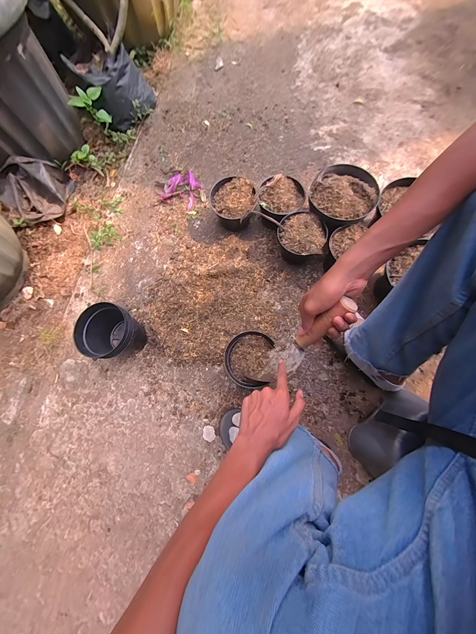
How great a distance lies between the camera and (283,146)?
80.4 cm

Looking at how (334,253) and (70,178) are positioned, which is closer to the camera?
(334,253)

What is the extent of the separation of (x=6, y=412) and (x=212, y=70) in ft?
4.574

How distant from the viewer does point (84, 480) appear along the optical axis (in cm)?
55.6

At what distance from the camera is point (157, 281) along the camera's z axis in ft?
2.231

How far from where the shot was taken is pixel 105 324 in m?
0.602

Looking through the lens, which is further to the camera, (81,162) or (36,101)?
(81,162)

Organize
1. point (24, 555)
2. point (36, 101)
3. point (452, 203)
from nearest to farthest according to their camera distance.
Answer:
point (452, 203) < point (24, 555) < point (36, 101)

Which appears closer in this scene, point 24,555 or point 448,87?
point 24,555

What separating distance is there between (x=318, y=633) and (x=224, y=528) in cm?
9.7

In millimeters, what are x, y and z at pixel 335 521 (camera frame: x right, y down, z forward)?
(85, 178, 194)

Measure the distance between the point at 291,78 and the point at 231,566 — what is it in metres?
1.344

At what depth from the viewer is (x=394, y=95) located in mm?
833

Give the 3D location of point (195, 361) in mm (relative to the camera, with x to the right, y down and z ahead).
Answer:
(-116, 122, 609)

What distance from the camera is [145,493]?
54.3 cm

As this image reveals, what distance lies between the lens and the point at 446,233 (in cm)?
27.8

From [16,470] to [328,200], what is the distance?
1.064m

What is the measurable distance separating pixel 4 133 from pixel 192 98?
0.640 meters

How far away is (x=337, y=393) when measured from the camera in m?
0.586

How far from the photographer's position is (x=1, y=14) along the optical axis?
49.9cm

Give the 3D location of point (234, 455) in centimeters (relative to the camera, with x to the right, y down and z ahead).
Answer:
(-0.5, 19.3, 31.0)

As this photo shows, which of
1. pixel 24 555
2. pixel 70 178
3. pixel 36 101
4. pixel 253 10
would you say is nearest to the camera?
pixel 24 555

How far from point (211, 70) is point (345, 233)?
931mm
